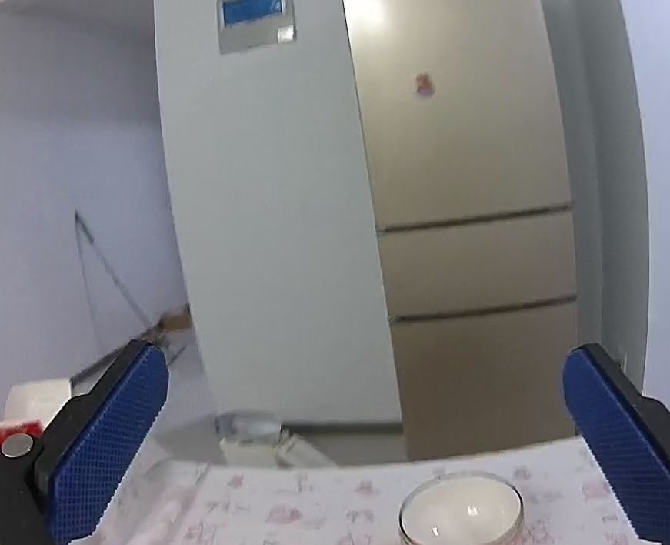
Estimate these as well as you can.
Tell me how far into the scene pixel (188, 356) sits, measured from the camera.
3097 millimeters.
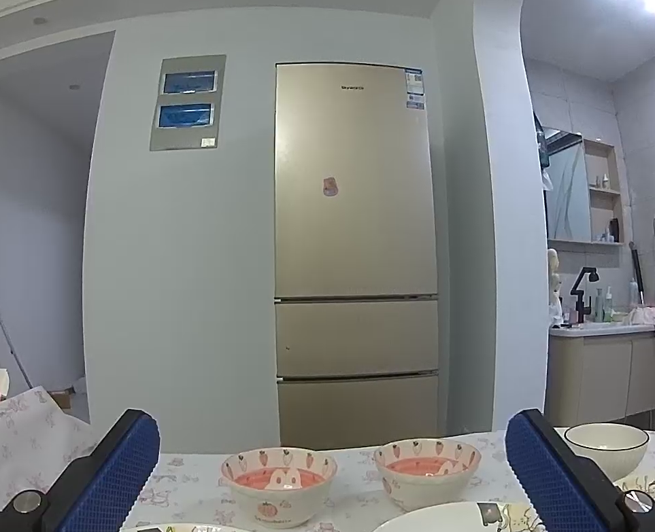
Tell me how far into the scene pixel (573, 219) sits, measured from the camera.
1942 millimeters.
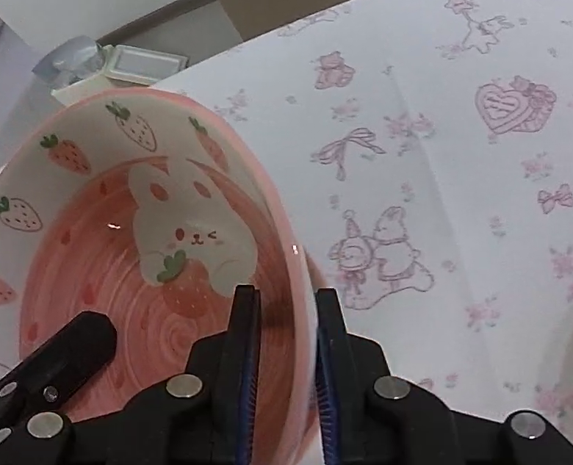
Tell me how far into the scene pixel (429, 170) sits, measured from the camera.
218 millimeters.
